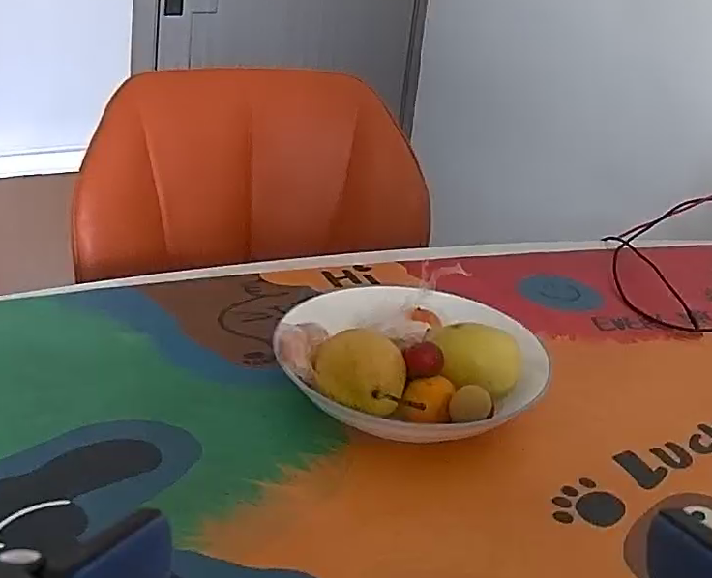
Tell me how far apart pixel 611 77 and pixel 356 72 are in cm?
95.3

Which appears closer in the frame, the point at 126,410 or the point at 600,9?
the point at 126,410

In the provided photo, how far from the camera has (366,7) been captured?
2091 mm

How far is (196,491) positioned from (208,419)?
0.255 feet

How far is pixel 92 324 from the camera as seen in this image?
601mm

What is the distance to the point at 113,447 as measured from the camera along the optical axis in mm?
451

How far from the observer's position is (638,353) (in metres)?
0.633

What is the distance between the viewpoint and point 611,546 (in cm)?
39.7

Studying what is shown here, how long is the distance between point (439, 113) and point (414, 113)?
0.157 meters

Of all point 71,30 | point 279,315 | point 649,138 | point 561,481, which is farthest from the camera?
point 71,30

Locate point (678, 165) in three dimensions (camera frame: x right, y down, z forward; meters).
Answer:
(0.612, -0.245, 1.266)

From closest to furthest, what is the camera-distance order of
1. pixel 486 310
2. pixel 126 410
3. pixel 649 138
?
1. pixel 126 410
2. pixel 486 310
3. pixel 649 138

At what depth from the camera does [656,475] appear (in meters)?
0.465

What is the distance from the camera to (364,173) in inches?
38.46

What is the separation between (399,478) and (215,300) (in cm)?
28.8

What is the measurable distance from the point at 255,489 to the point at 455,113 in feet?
5.780

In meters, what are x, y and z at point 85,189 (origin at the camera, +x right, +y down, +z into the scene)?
(-0.334, -0.125, 0.839)

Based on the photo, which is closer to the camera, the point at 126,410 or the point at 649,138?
the point at 126,410

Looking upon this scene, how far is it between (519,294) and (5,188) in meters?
1.582

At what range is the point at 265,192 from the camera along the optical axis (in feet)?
3.230

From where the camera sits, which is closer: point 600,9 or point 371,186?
point 371,186

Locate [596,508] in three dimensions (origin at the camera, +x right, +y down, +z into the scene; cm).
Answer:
(15.4, 14.1, 43.0)

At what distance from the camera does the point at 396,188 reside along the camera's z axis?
3.175 ft
